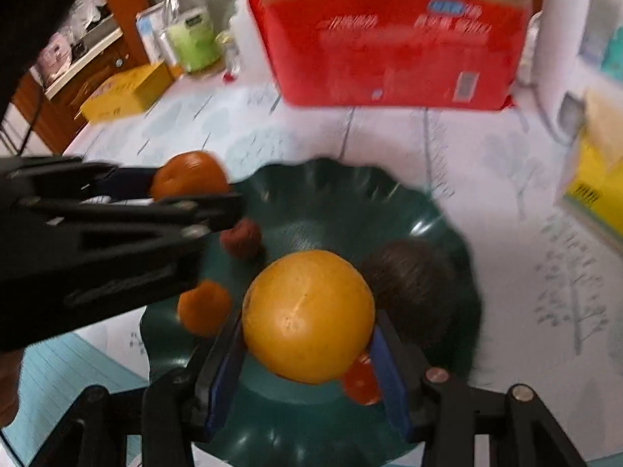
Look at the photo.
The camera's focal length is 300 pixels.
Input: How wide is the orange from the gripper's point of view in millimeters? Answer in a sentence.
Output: Width-wise, the orange comes in at 48 millimeters.
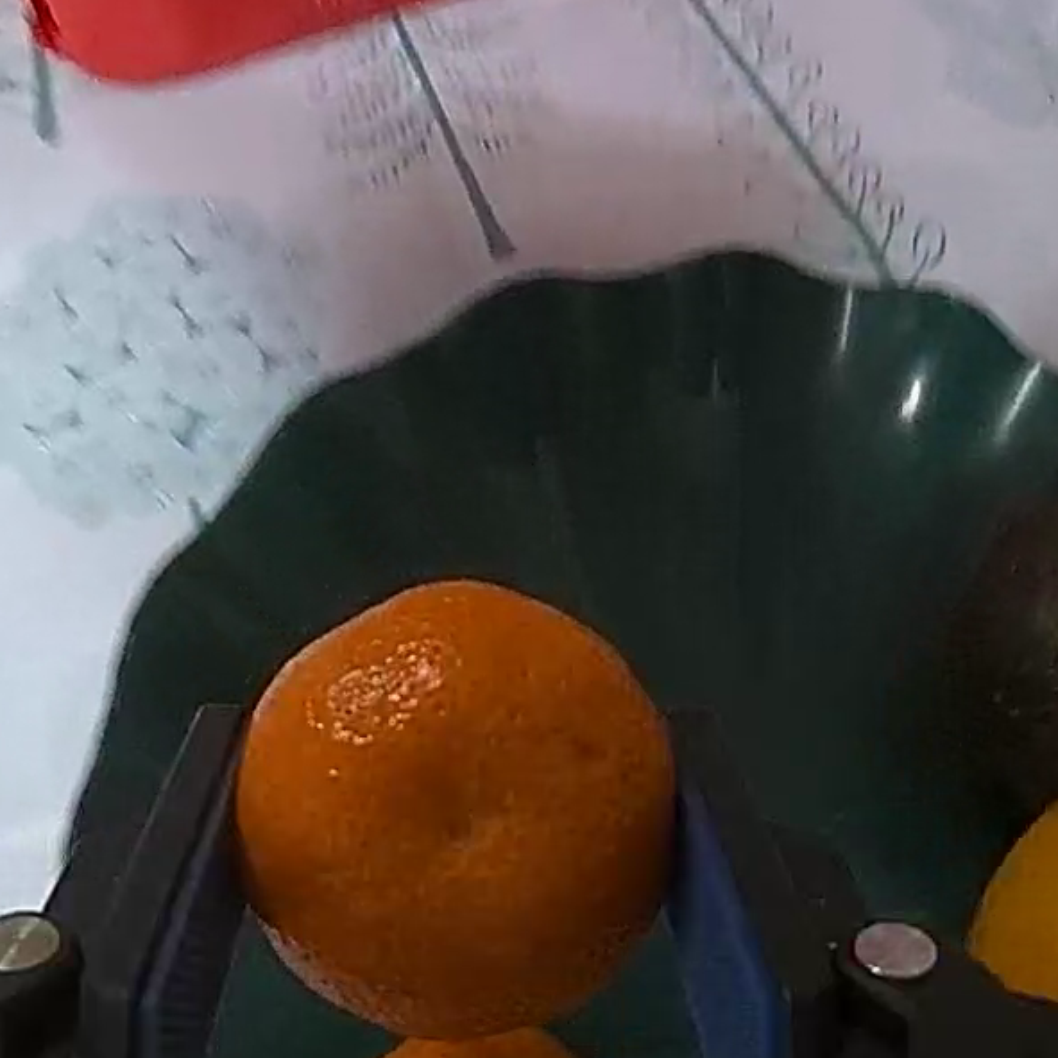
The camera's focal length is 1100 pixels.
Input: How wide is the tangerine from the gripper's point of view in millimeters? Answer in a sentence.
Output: Width-wise, the tangerine comes in at 40 millimeters.
